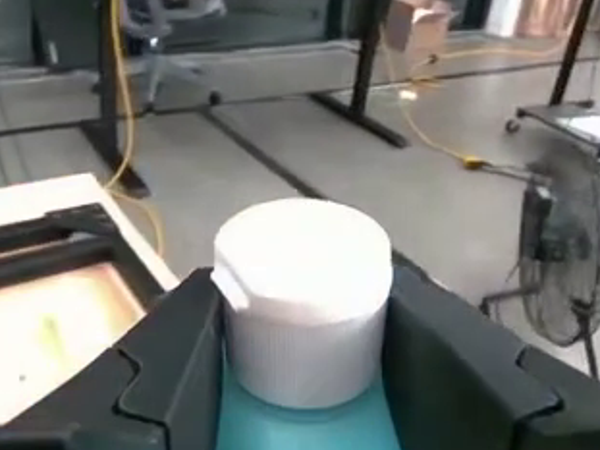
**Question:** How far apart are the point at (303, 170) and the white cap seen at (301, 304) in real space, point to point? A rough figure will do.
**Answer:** about 262 cm

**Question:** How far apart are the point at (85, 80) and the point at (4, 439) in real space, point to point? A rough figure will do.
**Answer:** about 362 cm

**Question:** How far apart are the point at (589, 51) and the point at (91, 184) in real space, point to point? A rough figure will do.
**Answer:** about 442 cm

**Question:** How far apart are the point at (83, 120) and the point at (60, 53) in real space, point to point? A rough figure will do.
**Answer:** about 75 cm

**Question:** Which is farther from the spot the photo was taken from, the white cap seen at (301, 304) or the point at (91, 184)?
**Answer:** the point at (91, 184)

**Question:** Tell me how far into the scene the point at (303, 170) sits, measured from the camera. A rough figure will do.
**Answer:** about 269 cm

